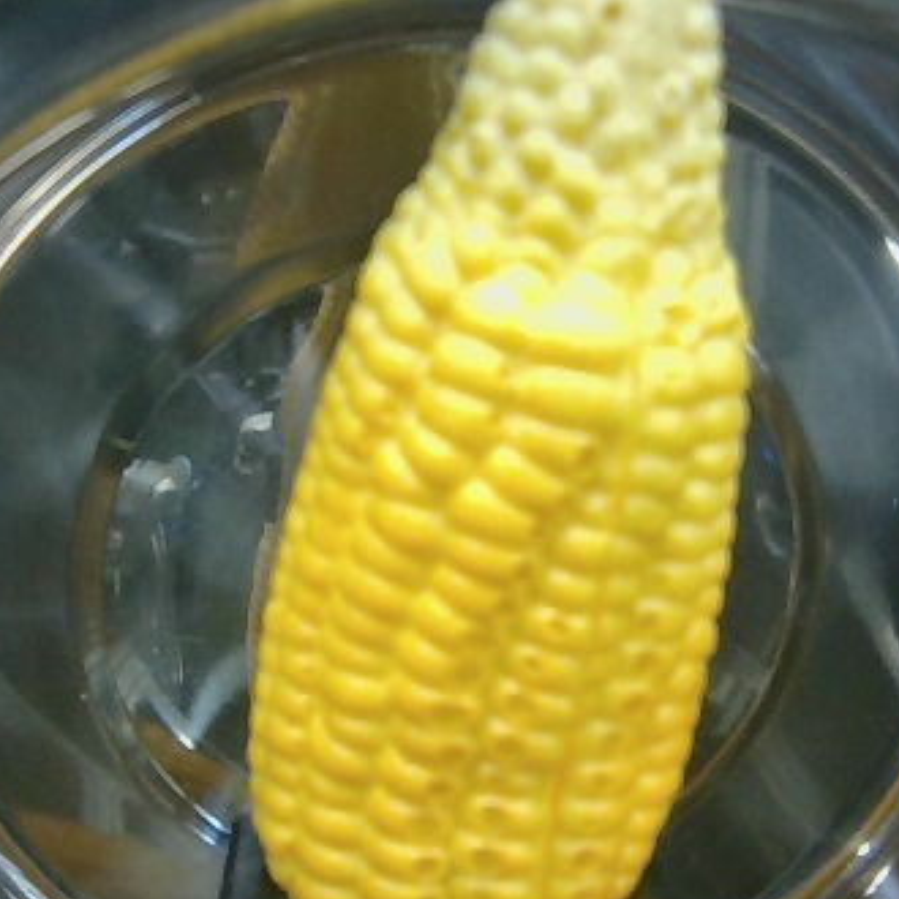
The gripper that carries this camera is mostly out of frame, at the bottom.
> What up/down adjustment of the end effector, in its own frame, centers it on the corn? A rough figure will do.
Up: 5 cm
